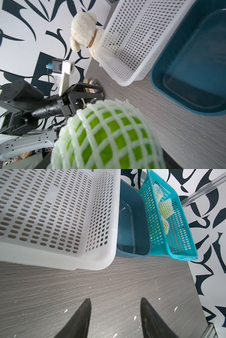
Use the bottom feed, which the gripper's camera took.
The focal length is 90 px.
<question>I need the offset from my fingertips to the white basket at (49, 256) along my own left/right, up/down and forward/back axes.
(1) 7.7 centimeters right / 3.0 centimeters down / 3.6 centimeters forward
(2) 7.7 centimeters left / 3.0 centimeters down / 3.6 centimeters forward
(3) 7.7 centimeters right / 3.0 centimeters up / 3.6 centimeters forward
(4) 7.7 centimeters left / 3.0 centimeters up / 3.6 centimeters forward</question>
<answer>4</answer>
